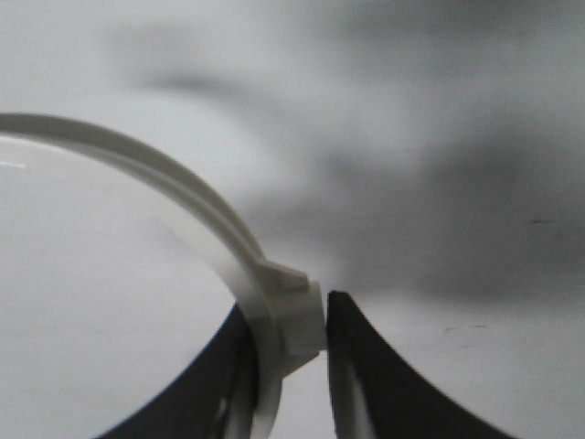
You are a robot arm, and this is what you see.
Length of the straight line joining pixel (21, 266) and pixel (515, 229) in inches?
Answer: About 7.7 inches, straight-line.
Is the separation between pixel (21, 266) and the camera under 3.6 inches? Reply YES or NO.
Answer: NO
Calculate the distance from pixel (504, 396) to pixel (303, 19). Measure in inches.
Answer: I'd say 6.9 inches.
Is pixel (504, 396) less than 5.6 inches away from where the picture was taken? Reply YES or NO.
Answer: NO
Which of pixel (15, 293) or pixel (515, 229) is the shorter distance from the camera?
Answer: Pixel (515, 229).
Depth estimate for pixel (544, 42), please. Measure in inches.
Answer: 5.6 inches.
